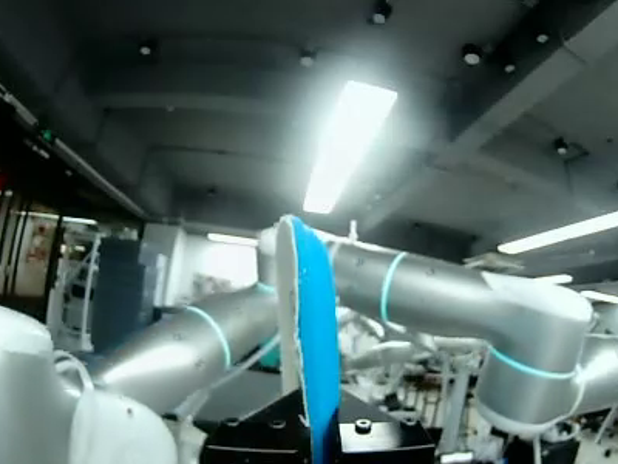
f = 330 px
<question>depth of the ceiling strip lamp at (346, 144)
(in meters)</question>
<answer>2.26m.</answer>
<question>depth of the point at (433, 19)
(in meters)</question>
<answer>1.77m.</answer>
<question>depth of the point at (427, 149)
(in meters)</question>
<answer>2.92m.</answer>
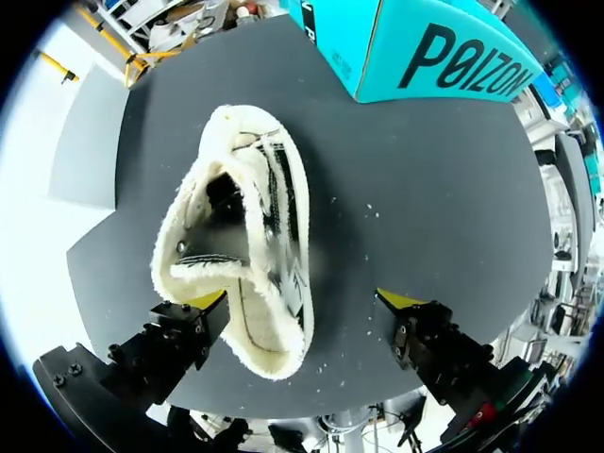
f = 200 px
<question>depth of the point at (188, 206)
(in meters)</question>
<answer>0.12m.</answer>
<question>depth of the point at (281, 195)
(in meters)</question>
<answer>0.14m.</answer>
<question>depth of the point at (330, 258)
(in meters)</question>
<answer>0.19m.</answer>
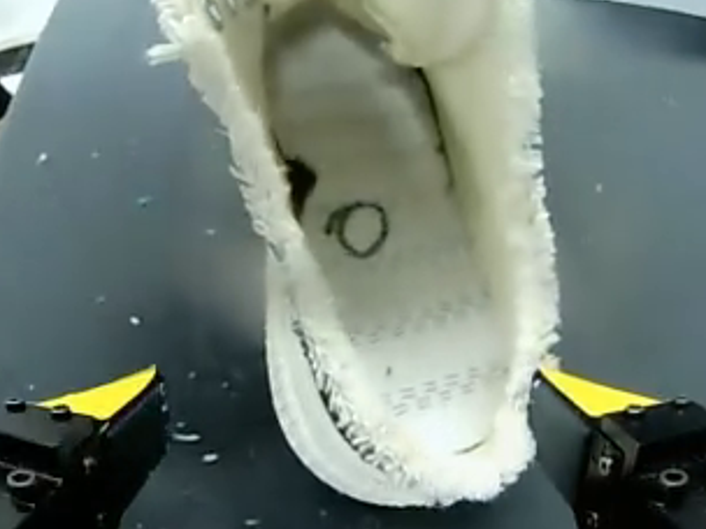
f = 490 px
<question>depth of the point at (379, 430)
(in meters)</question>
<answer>0.10m.</answer>
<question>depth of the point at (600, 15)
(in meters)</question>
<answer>0.32m.</answer>
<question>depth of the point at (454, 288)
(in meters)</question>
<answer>0.16m.</answer>
